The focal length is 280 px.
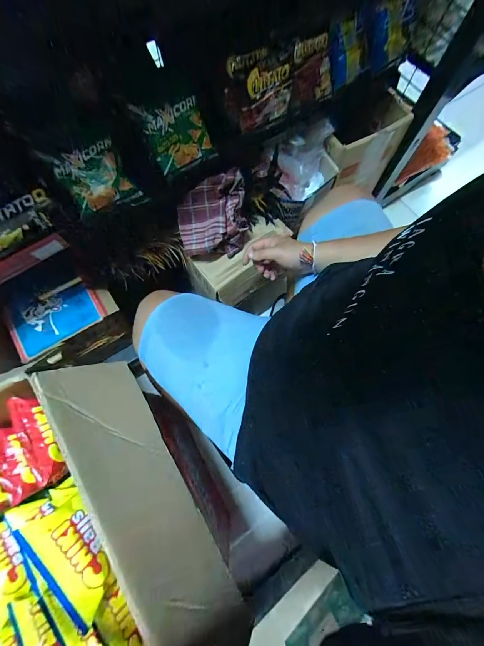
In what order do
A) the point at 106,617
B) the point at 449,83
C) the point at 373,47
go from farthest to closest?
1. the point at 449,83
2. the point at 373,47
3. the point at 106,617

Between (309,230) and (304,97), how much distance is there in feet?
0.858

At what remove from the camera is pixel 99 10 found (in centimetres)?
28.4

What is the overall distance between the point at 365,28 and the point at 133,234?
0.646m

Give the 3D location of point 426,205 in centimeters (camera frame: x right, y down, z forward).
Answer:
(83.2, -52.9, 123.8)

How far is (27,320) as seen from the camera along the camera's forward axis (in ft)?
2.029

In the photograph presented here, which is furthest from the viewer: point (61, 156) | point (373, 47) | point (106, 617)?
point (373, 47)

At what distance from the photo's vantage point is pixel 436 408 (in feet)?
1.238

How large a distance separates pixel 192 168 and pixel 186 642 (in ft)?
2.333

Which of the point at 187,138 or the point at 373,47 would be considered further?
the point at 373,47

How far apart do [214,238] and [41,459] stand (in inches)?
18.83

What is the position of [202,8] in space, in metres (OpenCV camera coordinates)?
(-0.048, -0.383, 0.335)

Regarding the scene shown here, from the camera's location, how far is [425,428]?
1.238ft

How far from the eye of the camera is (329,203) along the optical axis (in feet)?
2.822

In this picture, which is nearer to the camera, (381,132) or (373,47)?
(373,47)

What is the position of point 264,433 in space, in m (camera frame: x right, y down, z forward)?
(0.034, 0.172, 0.429)

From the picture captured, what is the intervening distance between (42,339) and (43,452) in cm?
31.6

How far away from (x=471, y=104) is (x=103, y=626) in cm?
172.2

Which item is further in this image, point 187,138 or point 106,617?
point 187,138

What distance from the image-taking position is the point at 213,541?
442mm

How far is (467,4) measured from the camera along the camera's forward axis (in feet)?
1.988

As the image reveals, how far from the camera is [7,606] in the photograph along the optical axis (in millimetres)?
398

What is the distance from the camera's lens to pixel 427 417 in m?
0.379
